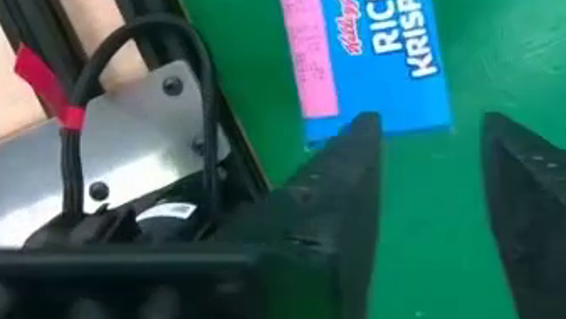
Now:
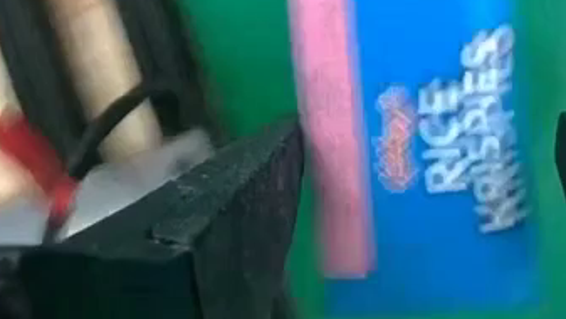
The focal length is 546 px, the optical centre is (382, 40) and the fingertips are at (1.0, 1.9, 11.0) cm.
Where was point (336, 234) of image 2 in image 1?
[313, 88]
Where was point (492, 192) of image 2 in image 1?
[419, 48]
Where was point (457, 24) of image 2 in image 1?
out of view
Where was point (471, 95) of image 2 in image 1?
out of view
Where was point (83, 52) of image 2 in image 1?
out of view
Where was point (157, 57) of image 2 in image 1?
out of view
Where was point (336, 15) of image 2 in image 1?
out of view
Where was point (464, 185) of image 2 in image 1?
[400, 45]
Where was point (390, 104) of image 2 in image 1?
out of view
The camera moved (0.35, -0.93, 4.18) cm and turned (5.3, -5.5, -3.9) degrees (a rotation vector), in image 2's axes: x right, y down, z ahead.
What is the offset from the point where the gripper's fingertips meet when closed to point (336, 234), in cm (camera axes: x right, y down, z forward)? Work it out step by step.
Same point in image 1: (313, 88)
Lens distortion: small
With the camera's turn undone = (313, 88) rotated by (-5.3, 5.5, 3.9) degrees = (360, 136)
Shift in y = 136 − 234 = -98 px
Pixels from centre = 136 − 40 = 96 px
Depth = (focal length × move down − pixels from centre × move ahead) / shift = (546 × (-0.93) − 96 × 4.18) / (-98) = (-507.78 − 401.28) / (-98) = -909.06 / (-98) = 9.3 cm
Right of the camera = (x − centre x) × depth / focal length = (336 − 382) × 9.3 / 546 = -0.8 cm
Down from the camera = (y − centre y) × depth / focal length = (234 − 40) × 9.3 / 546 = 3.3 cm
Offset = (right, down, depth) − fingertips = (-0.8, 3.3, 9.3) − (1.0, 1.9, 11.0) = (-1.8, 1.4, -1.7) cm
Would closing now pinch that exact spot? yes
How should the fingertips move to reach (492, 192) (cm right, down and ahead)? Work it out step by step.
Same point in image 1: (419, 48)
Lens distortion: small
With the camera's turn undone = (419, 48) rotated by (-5.3, 5.5, 3.9) degrees = (470, 103)
Shift in y = 103 − 192 = -89 px
Pixels from centre = 103 − 40 = 63 px
Depth = (focal length × move down − pixels from centre × move ahead) / shift = (546 × (-0.93) − 63 × 4.18) / (-89) = (-507.78 − 263.34) / (-89) = -771.12 / (-89) = 8.7 cm
Right of the camera = (x − centre x) × depth / focal length = (492 − 382) × 8.7 / 546 = 1.8 cm
Down from the camera = (y − centre y) × depth / focal length = (192 − 40) × 8.7 / 546 = 2.4 cm
Offset = (right, down, depth) − fingertips = (1.8, 2.4, 8.7) − (1.0, 1.9, 11.0) = (0.8, 0.5, -2.3) cm
Would closing now pinch that exact spot? yes
